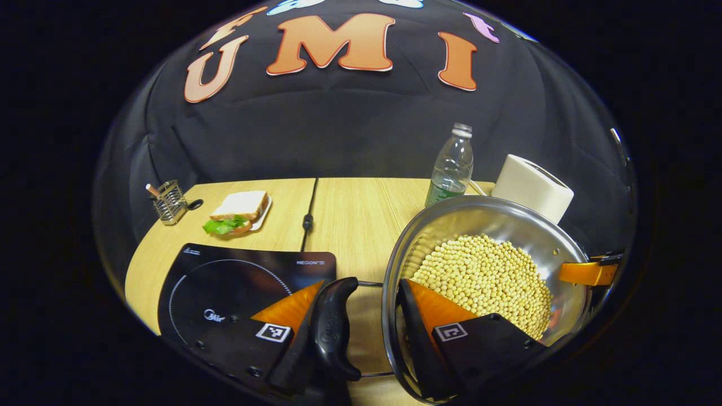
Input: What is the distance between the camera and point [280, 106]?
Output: About 0.362 meters.
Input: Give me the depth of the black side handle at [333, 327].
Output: About 0.074 meters.
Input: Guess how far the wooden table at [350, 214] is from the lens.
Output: About 0.363 meters.
